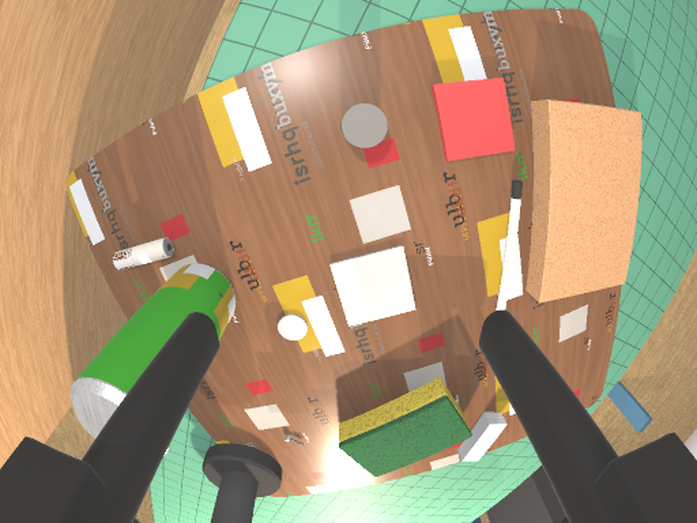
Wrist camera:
Q: the camera and the pencil at pixel 511,243 less than 0.37 m apart? Return a boolean.
A: true
Q: the camera and the battery at pixel 143,254 less than 0.4 m apart? Return a boolean.
A: true
Q: the camera and the cylinder at pixel 364,125 less than 0.1 m apart? Return a boolean.
A: false
Q: the camera and the sponge at pixel 404,429 less than 0.5 m apart? Return a boolean.
A: true
